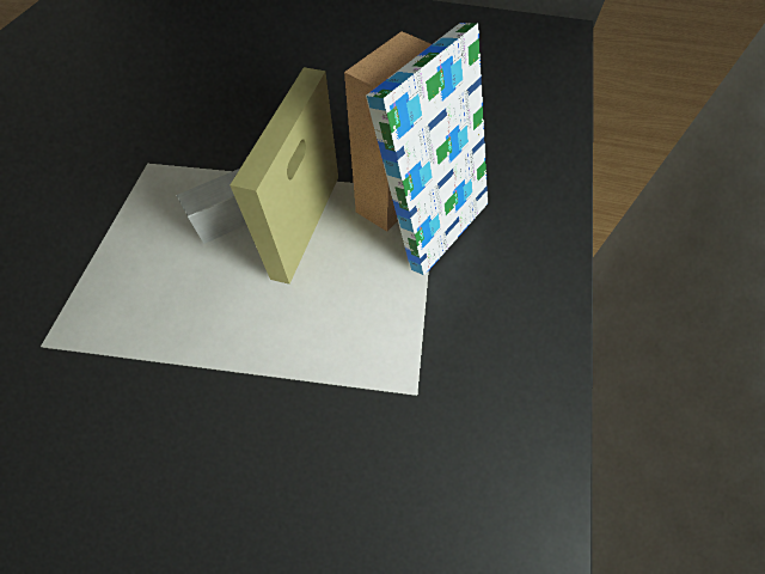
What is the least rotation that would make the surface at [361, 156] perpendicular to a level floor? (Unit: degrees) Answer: 0°
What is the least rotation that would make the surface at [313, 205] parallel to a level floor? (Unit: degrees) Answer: 90°
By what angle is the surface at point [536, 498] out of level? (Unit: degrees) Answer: 0°
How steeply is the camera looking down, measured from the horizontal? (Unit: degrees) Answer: 59°
